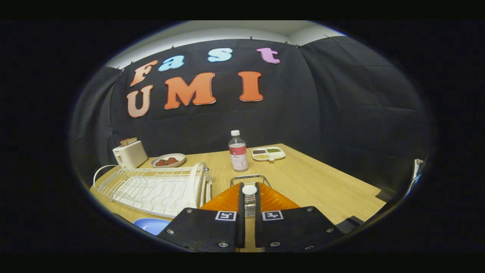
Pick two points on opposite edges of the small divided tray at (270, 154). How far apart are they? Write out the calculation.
Real span ≈ 16.6 cm
Edge pixels: (251, 153), (285, 153)
Apparent span = 285 - 251 = 34 px
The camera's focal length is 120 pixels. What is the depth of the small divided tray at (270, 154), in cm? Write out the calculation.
Distance = focal length × real span / apparent span = 120 × 16.6 / 34 = 58.6 cm
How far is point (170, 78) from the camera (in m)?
0.587
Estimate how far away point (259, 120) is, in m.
0.767
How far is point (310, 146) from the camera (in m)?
0.886
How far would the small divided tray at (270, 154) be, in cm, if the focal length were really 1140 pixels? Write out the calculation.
Distance = focal length × real span / apparent span = 1140 × 16.6 / 34 = 556.6 cm
